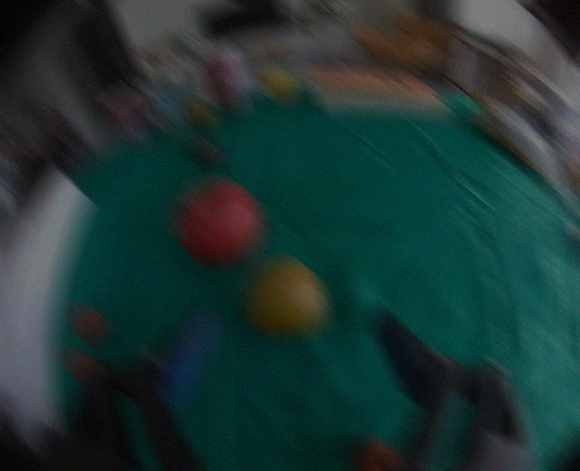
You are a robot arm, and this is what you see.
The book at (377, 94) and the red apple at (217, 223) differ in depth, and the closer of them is the red apple.
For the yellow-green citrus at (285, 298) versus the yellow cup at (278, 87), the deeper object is the yellow cup.
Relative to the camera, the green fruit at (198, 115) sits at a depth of 28.1 centimeters.
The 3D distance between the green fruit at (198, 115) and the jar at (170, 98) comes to 6.5 centimeters.
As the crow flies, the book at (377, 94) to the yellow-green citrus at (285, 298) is 30.7 centimeters.
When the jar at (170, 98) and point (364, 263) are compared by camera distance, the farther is the jar at (170, 98).
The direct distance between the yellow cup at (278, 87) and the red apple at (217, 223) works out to 27.8 centimeters.
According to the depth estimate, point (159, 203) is 23.8 centimeters from the camera.
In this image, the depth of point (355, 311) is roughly 15.2 centimeters.
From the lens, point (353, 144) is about 23.5 centimeters away.
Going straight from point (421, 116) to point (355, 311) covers 30.9 centimeters.
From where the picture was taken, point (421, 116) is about 25.6 centimeters away.
